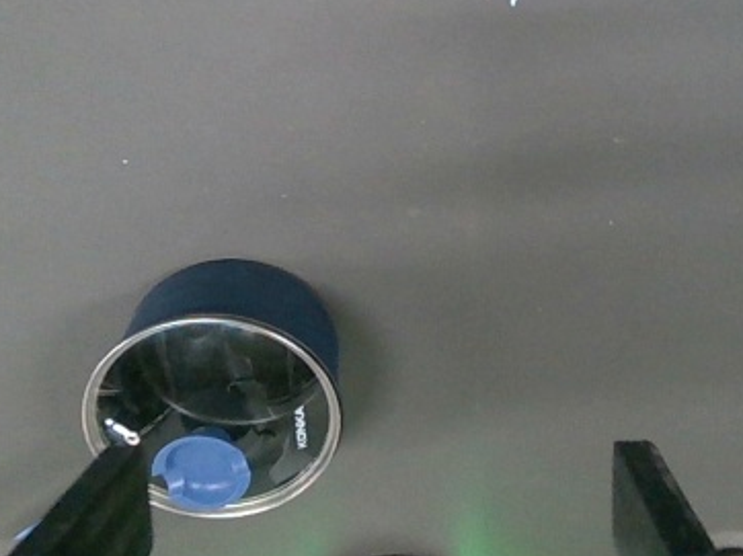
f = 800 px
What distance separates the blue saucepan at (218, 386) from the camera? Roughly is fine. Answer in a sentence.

The distance between the lens and the blue saucepan at (218, 386) is 54 cm.

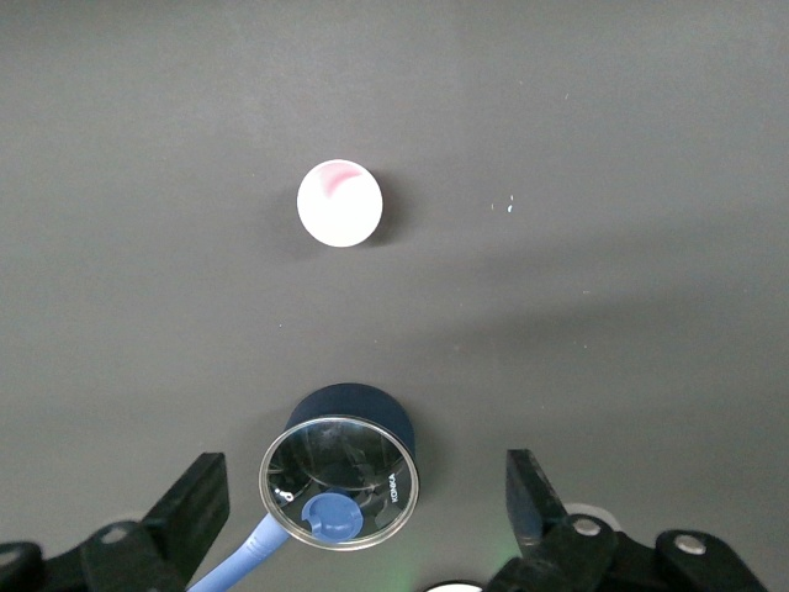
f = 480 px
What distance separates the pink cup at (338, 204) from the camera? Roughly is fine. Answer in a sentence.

The distance between the lens and the pink cup at (338, 204) is 46 cm.

